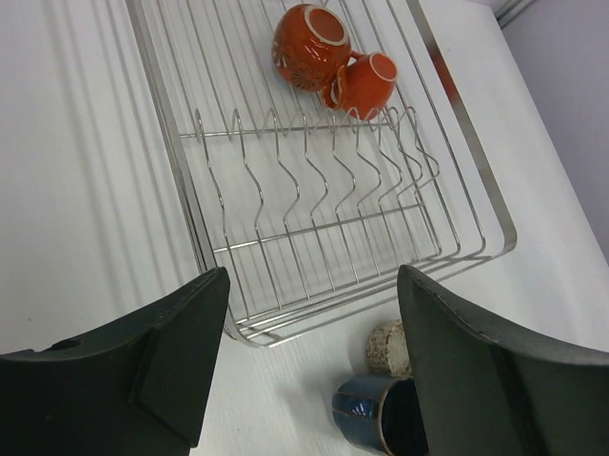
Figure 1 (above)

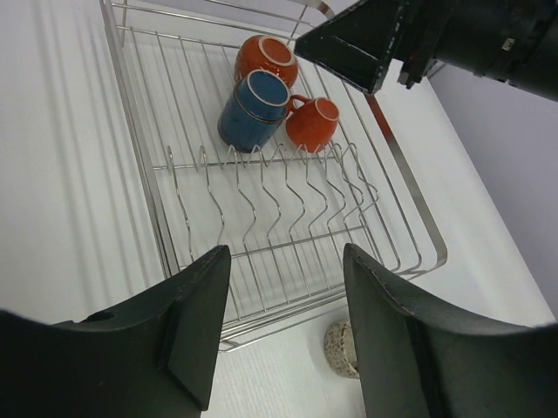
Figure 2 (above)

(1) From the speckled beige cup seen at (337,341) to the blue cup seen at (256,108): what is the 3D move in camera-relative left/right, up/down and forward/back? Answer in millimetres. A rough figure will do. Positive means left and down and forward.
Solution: (+89, -255, -25)
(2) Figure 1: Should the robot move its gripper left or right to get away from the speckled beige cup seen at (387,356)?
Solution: left
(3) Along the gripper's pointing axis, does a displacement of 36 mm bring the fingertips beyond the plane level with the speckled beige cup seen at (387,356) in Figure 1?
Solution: no
